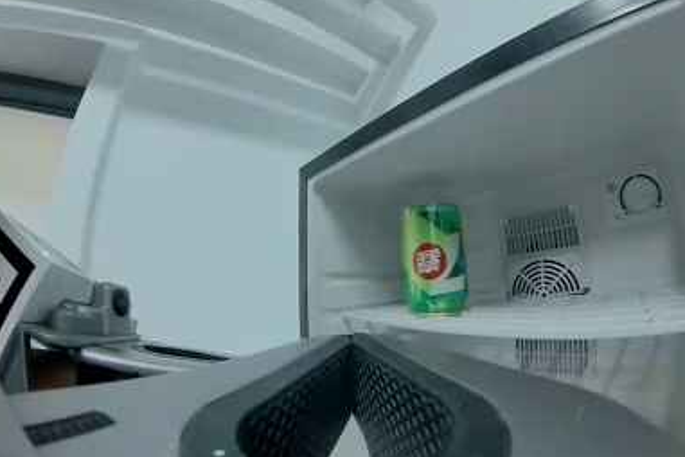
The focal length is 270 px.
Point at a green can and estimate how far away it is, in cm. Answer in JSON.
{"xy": [432, 229], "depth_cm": 25.0}
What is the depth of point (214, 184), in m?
0.820
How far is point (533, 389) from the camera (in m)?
0.059
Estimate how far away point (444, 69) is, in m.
0.816
